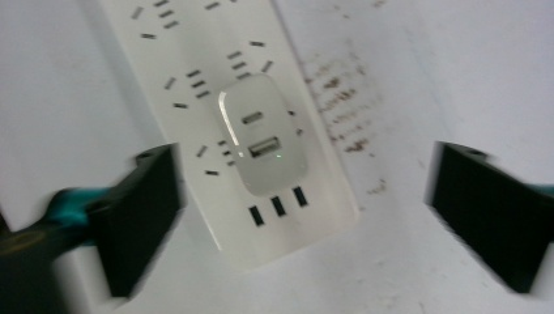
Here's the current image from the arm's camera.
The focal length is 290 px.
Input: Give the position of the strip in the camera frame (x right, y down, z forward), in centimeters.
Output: -3.4, -2.2, 16.2
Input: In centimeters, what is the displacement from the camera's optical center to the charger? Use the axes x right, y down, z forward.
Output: -0.7, -1.3, 16.3
